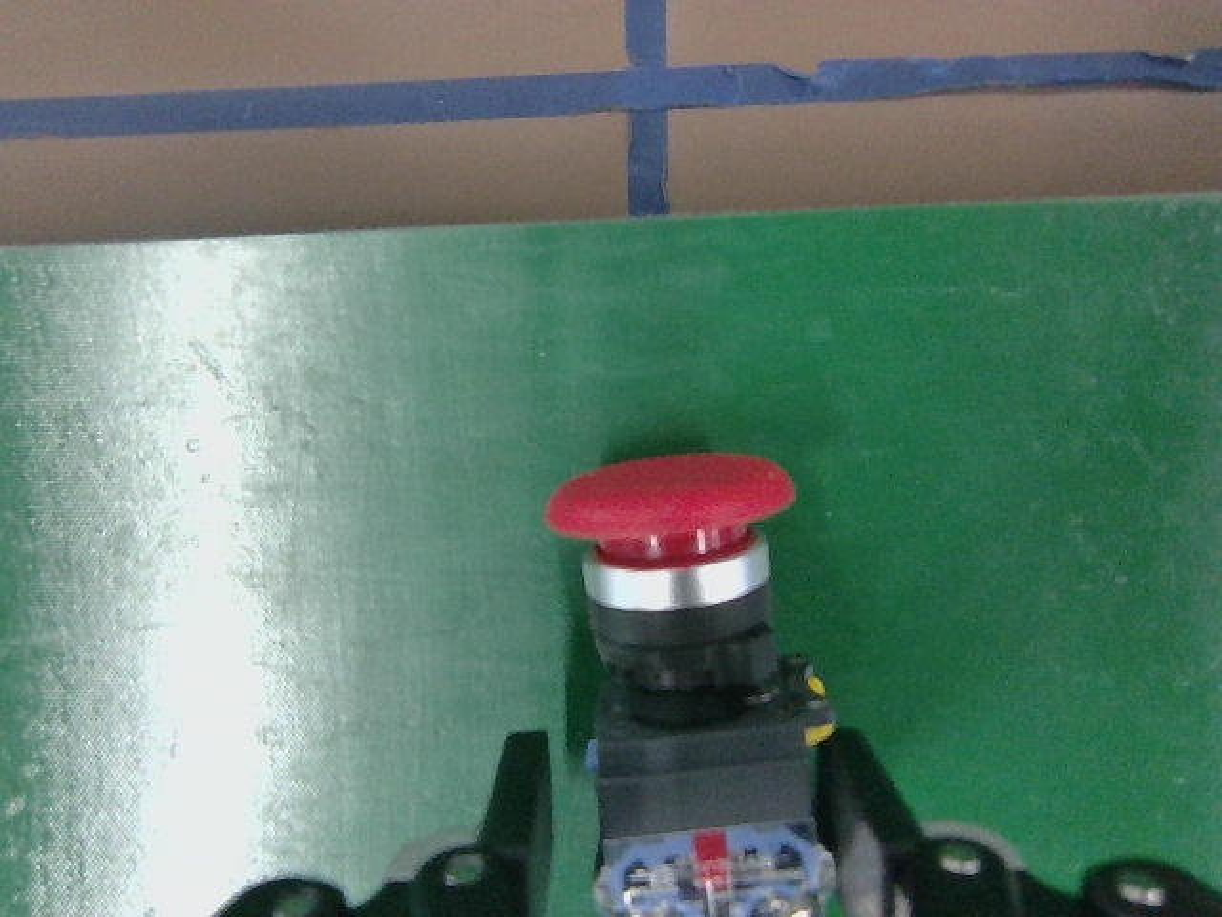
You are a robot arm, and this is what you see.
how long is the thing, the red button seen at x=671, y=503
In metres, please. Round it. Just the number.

0.04

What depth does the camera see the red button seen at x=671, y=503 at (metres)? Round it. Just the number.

0.14

